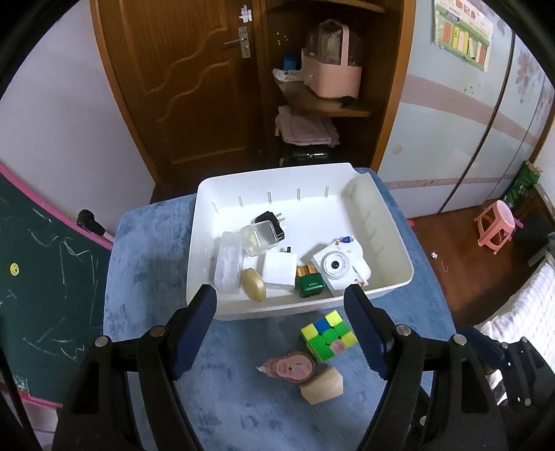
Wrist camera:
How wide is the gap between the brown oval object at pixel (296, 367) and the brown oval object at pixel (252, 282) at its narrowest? approx. 8.8cm
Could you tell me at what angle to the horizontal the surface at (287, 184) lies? approx. 88 degrees
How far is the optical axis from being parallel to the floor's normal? approx. 35 degrees
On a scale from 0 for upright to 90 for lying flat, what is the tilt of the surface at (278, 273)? approx. 88 degrees
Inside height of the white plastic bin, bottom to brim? approx. 7.7cm
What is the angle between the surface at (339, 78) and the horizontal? approx. 90 degrees
